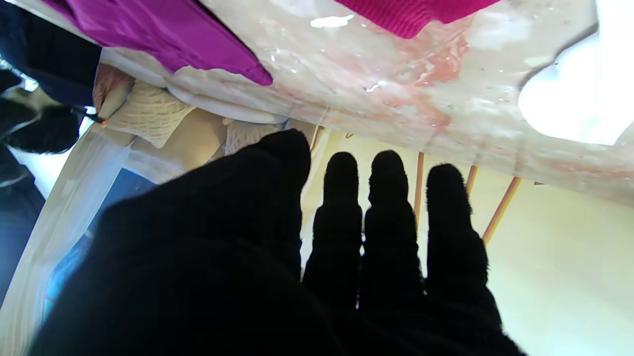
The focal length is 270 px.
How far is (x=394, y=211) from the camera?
0.402ft

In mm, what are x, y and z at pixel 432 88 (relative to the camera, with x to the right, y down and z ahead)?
(89, -67, 213)

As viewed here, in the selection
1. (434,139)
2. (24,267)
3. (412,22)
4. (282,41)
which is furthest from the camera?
(24,267)

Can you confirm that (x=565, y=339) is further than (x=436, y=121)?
Yes

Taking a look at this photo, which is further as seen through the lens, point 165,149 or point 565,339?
point 165,149

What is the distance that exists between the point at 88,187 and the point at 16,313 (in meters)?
0.405

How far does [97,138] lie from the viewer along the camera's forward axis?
32.87 inches

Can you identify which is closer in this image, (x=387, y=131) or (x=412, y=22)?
(x=412, y=22)

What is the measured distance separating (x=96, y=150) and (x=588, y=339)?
1.195 m

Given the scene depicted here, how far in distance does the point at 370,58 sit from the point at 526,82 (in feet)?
0.336

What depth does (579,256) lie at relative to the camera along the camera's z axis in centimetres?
38.0

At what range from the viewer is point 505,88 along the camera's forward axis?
0.583 feet

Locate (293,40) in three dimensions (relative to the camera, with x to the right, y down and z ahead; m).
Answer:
(-0.021, -0.111, 0.223)

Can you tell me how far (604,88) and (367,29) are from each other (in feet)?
0.441

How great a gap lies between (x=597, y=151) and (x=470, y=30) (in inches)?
6.43

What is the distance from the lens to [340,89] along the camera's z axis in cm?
28.5

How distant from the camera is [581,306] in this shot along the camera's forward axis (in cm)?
37.0

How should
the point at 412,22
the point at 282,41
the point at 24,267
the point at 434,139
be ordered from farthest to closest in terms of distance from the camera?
the point at 24,267, the point at 434,139, the point at 282,41, the point at 412,22

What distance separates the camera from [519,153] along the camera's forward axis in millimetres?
268

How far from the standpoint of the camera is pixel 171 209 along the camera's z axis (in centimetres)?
6.3

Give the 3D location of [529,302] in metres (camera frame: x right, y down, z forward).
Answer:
(0.317, 0.194, 0.404)

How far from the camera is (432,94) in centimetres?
22.2

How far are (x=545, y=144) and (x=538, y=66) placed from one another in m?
0.115
